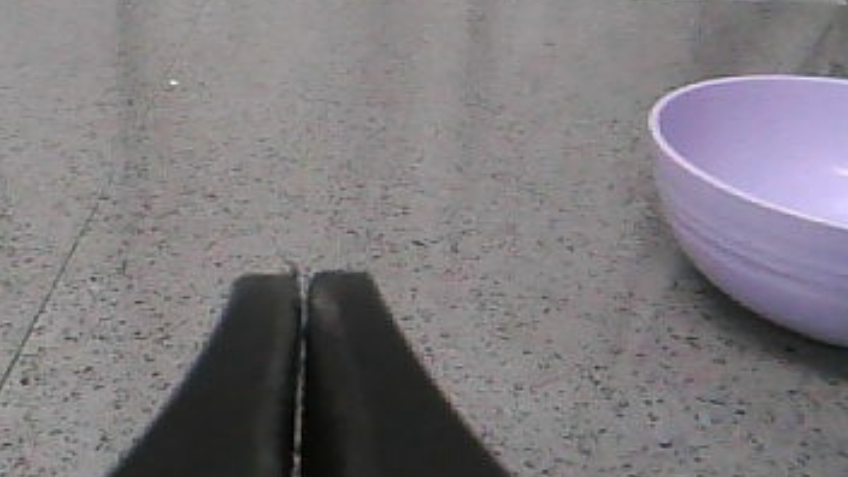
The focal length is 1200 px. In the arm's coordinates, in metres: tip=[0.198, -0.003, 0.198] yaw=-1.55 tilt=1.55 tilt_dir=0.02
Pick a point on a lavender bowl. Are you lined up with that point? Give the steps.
Lavender bowl: pixel (825, 172)
Spot straight below the gripper: below the image
Gap right in the image ~ 0.196 m
Gap up in the image ~ 0.291 m
Image right, in the arm's axes = (cos(yaw), sin(yaw)) = (cos(-1.55), sin(-1.55)) = (0.021, -1.000)
Image up, in the arm's axes = (-sin(yaw), cos(yaw)) = (1.000, 0.021)
Move = gap right * image right + gap up * image up = 0.196 * (0.021, -1.000) + 0.291 * (1.000, 0.021) = (0.295, -0.190) m
Goal = tip + move = (0.198, -0.003) + (0.295, -0.190) = (0.493, -0.193) m
Length of the move = sqrt(0.295**2 + (-0.190)**2) = 0.351 m
Lined up (within 0.02 m)? 0.351 >= 0.02, so no
